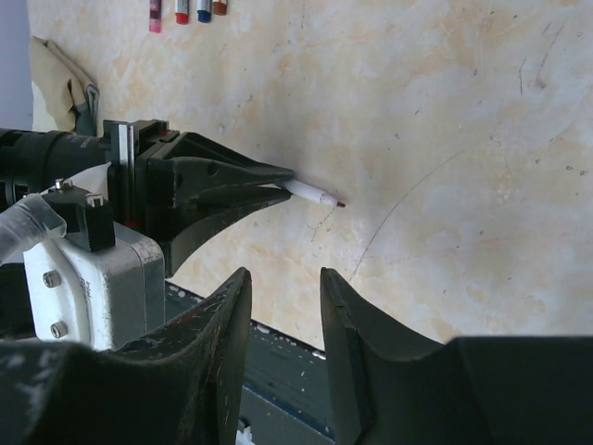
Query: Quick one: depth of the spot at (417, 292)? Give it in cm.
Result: 21.7 centimetres from the camera.
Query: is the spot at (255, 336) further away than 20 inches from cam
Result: no
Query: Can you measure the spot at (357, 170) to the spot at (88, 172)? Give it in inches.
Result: ~5.9 inches
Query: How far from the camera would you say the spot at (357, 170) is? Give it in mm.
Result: Roughly 233 millimetres.
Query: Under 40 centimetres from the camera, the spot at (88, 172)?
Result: yes
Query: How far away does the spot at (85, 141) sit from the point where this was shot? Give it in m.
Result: The depth is 0.191 metres.
